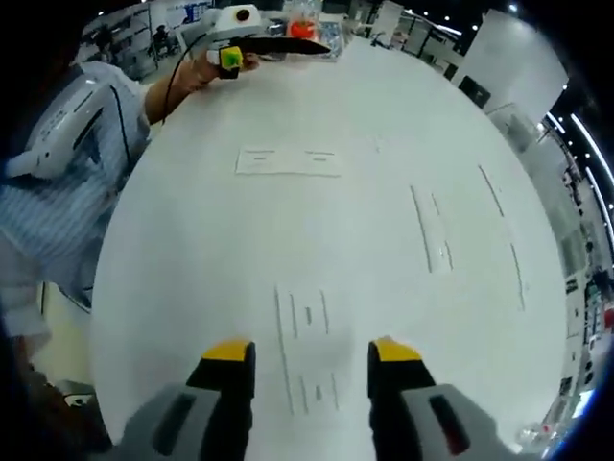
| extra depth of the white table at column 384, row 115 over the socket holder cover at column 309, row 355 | 13.5 cm. |
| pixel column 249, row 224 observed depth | 16.0 cm. |
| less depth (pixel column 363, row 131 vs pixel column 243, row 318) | Pixel column 243, row 318. |
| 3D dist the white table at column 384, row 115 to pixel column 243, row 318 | 34.0 cm. |
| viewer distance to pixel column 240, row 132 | 20.1 cm. |
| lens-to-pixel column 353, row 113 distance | 24.9 cm. |
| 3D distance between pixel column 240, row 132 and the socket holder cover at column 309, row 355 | 23.7 cm. |
